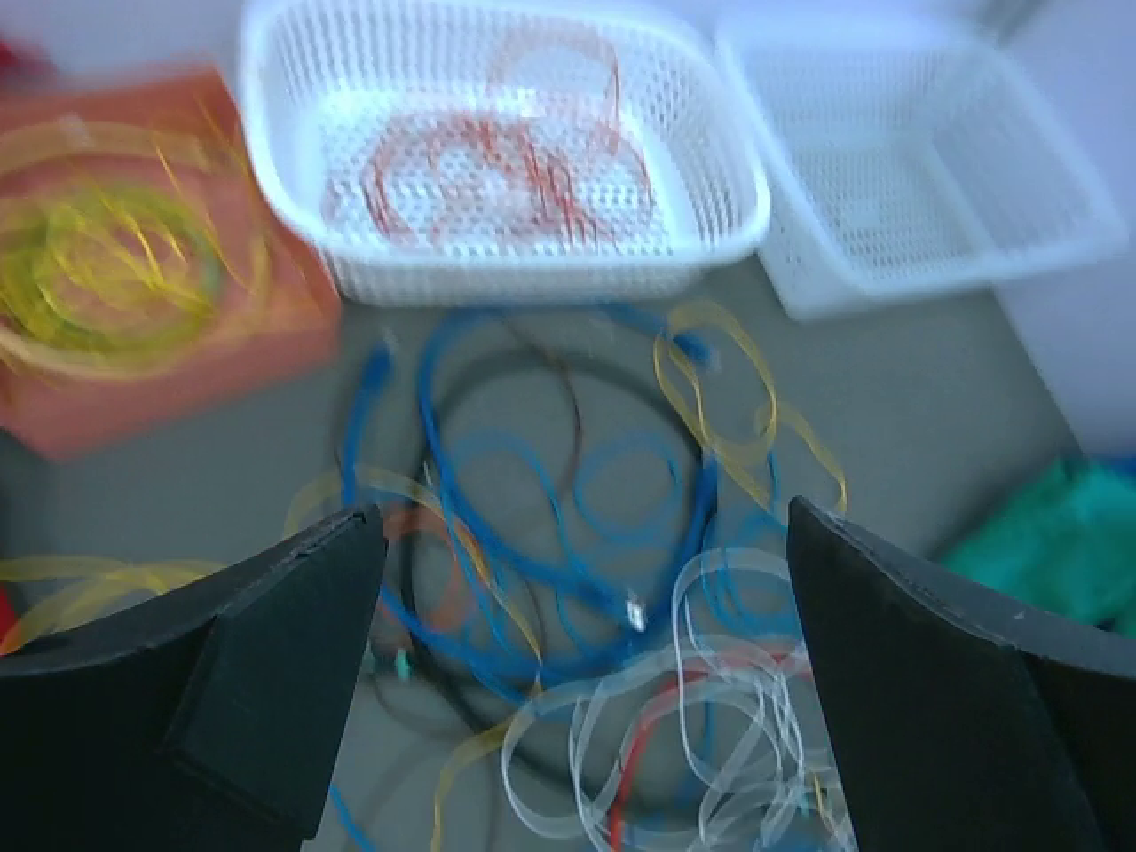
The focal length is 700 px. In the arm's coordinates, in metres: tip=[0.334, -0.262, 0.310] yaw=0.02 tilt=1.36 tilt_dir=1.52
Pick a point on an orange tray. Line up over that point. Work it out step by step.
Orange tray: at (64, 418)
Spot straight below the gripper: (432, 680)
Gap right in the picture ≈ -0.207 m
Gap up in the picture ≈ 0.115 m
Picture right, in the arm's axes = (cos(yaw), sin(yaw)) = (cos(0.02), sin(0.02)) = (1.000, 0.020)
Picture up, in the arm's axes = (-sin(yaw), cos(yaw)) = (-0.020, 1.000)
Move = gap right × picture right + gap up × picture up = -0.207 × (1.000, 0.020) + 0.115 × (-0.020, 1.000) = (-0.209, 0.111) m
Target = tip + move = (0.334, -0.262) + (-0.209, 0.111) = (0.125, -0.151) m
Distance to move = √((-0.209)² + 0.111²) = 0.237 m
Already lined up (within 0.02 m)? 0.237 ≥ 0.02, so no
